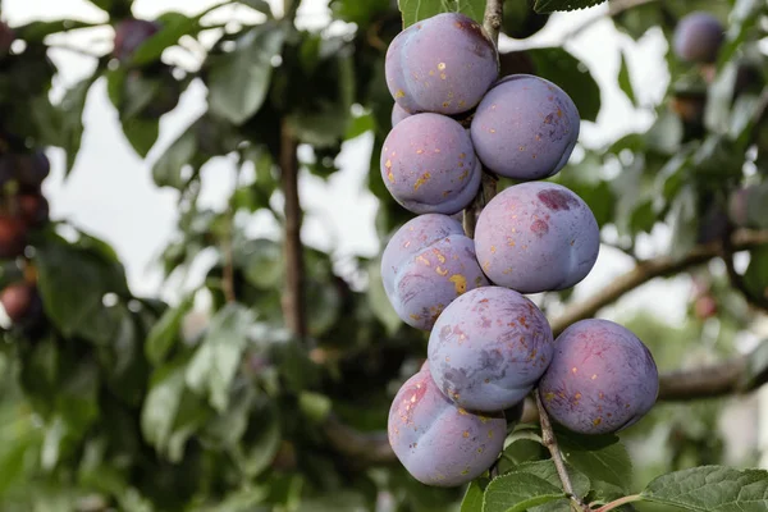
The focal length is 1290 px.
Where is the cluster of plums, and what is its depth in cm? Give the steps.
Location: (489, 263)
Edges: (451, 13), (493, 462)
Apparent size = sqrt((493 - 451)**2 + (462 - 13)**2) = 451 px
Physical size ~ 16.6 cm
Distance = focal length * physical size / apparent size = 1290 * 16.6 / 451 = 47.5 cm
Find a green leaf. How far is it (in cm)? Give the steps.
Location: (220, 355)
Edges: (209, 401), (237, 304)
Apparent size = sqrt((237 - 209)**2 + (401 - 304)**2) = 101 px
Physical size ~ 6.5 cm
Distance = focal length * physical size / apparent size = 1290 * 6.5 / 101 = 83.0 cm
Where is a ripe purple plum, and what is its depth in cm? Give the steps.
Location: (489, 348)
Edges: (446, 394), (533, 304)
Apparent size = sqrt((533 - 446)**2 + (394 - 304)**2) = 125 px
Physical size ~ 4.4 cm
Distance = focal length * physical size / apparent size = 1290 * 4.4 / 125 = 45.4 cm
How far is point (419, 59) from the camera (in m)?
0.48
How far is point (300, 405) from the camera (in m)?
0.93
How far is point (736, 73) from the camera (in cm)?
91.9
